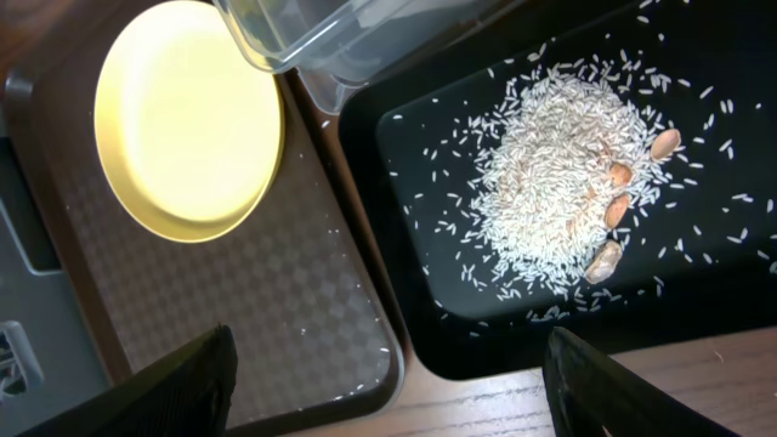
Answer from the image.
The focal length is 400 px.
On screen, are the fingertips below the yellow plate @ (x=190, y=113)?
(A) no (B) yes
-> (B) yes
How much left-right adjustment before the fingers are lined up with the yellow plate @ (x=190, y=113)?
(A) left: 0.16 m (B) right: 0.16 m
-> (A) left: 0.16 m
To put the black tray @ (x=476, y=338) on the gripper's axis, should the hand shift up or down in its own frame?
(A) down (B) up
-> (A) down
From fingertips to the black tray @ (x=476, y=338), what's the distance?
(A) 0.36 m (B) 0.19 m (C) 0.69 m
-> (B) 0.19 m
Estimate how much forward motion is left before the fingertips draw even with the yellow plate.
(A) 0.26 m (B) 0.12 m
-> (A) 0.26 m
